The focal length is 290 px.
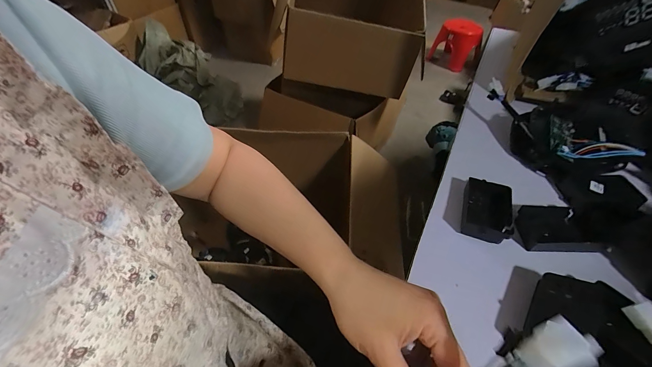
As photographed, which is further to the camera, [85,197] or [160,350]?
[160,350]

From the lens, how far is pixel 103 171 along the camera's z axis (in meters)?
0.176

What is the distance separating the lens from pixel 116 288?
0.558 feet

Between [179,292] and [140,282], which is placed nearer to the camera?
[140,282]

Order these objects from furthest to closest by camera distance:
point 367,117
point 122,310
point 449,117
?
1. point 449,117
2. point 367,117
3. point 122,310

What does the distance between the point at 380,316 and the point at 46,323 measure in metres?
0.194

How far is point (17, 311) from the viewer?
0.435 ft

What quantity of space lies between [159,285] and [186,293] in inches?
0.99

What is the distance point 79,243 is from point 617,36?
0.706 m

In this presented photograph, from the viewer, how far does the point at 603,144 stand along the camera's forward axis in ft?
1.382

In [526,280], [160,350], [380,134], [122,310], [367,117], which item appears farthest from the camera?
[380,134]

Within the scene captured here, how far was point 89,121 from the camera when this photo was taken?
6.42 inches

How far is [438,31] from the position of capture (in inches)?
95.94

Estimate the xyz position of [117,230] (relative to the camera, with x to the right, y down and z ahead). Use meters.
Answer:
(-0.130, 0.029, 0.180)

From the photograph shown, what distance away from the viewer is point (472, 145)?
1.658 feet

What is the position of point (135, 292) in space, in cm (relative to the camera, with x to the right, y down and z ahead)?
(-11.9, 6.8, 18.0)

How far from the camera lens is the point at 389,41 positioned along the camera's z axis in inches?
39.45

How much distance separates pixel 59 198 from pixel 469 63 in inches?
107.07

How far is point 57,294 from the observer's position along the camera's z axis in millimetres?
149

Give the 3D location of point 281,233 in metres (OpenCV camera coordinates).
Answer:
(-0.044, 0.050, 0.289)

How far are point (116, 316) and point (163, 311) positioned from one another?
31 mm

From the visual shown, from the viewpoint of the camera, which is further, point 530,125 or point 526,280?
point 530,125

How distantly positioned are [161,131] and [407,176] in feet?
4.281
